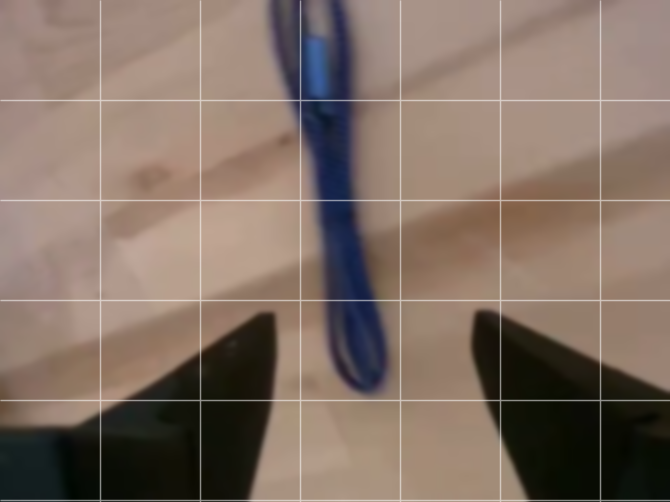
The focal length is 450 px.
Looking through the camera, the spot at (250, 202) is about 0.174m away.
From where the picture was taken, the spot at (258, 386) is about 0.088m away.
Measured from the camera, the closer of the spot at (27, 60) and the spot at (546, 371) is the spot at (546, 371).
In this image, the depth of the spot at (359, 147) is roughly 0.161m.
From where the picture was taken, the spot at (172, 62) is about 0.163m away.
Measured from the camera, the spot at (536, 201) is 0.156m away.
